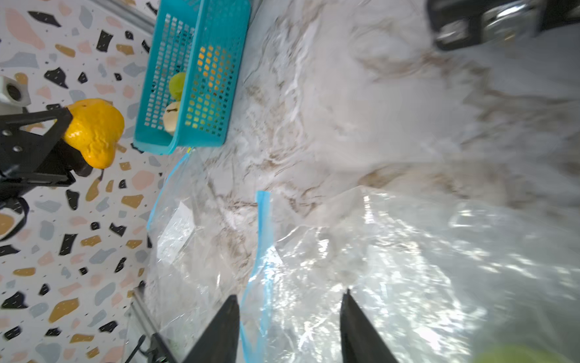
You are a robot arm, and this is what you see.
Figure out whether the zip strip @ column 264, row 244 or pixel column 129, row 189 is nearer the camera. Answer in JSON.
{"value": "zip strip @ column 264, row 244"}
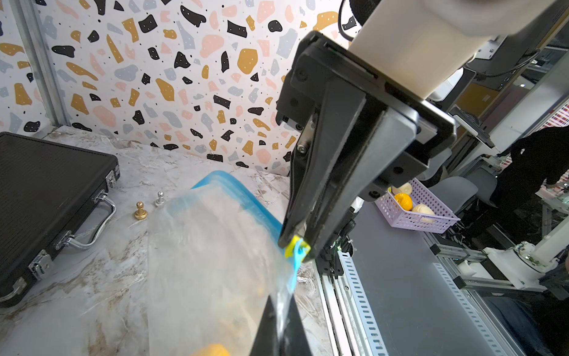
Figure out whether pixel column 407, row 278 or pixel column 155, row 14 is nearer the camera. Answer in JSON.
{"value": "pixel column 155, row 14"}
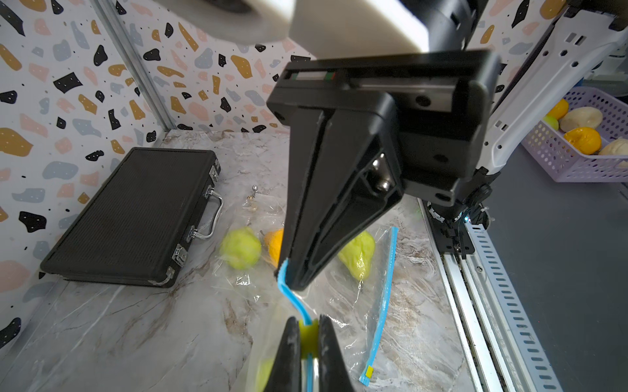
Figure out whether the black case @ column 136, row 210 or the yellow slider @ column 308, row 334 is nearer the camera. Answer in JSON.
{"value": "yellow slider"}
